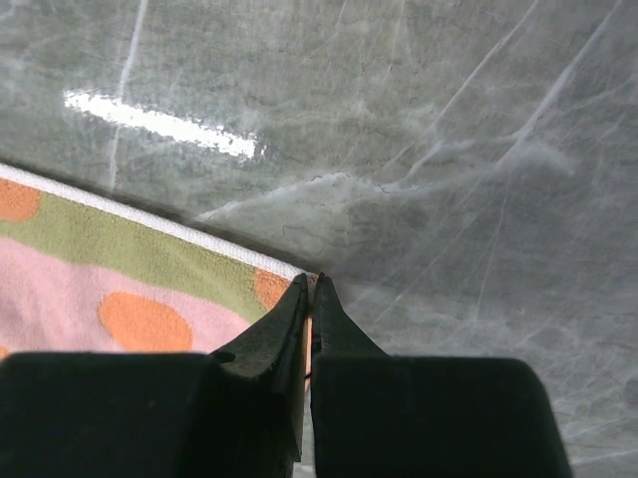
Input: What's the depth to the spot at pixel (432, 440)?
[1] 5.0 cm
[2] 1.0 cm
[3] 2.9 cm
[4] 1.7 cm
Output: 3
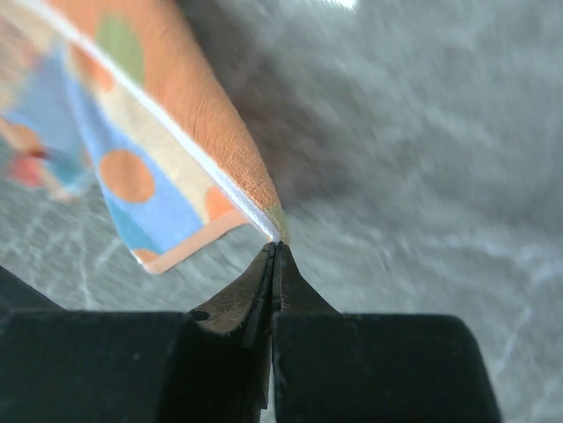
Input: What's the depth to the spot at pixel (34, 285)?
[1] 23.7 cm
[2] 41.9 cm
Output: 2
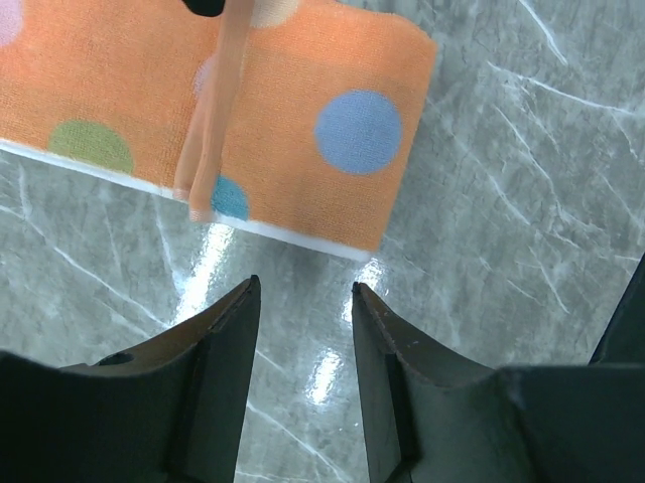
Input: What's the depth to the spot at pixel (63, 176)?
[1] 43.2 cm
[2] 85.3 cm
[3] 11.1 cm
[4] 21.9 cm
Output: 4
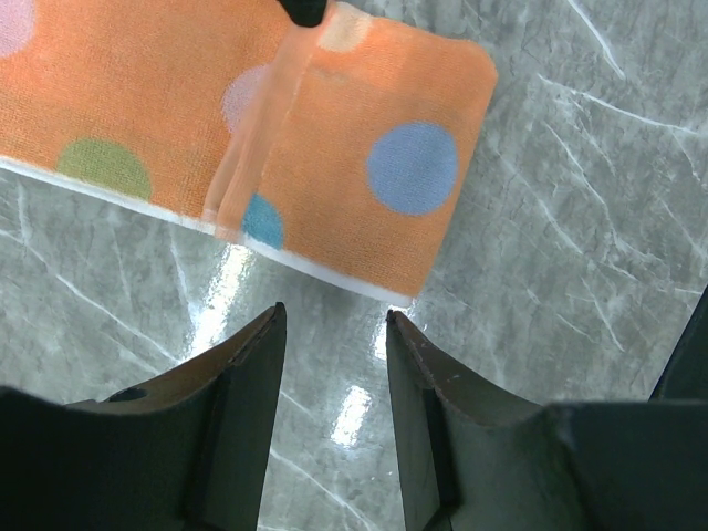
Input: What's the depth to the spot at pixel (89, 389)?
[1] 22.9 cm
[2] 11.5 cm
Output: 1
